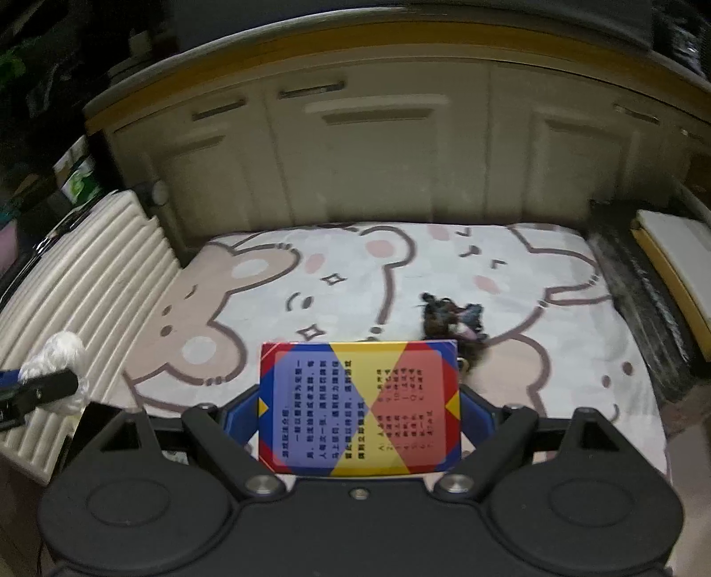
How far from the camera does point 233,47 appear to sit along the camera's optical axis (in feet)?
1.11

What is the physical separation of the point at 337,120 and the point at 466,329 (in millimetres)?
365

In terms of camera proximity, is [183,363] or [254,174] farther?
[254,174]

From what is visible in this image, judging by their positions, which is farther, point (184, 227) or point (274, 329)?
point (184, 227)

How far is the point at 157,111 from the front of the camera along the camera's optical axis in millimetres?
434

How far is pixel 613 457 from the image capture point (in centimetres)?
5.2

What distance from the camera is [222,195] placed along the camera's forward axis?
56.8 centimetres

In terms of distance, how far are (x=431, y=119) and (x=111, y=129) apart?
61.5 centimetres

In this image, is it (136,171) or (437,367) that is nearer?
(437,367)

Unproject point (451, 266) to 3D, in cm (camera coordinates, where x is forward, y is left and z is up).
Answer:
(47.3, -13.1, 6.1)

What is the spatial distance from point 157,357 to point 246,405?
40.2 cm

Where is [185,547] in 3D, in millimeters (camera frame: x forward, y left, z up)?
(35, 27, -37)

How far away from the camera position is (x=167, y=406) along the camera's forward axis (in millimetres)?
355

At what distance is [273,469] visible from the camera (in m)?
0.11

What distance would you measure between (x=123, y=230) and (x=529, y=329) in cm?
61.3

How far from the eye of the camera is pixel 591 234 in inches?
18.33

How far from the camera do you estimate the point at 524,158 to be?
451mm

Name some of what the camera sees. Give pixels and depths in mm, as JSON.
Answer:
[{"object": "colourful card box", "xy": [358, 409], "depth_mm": 122}]
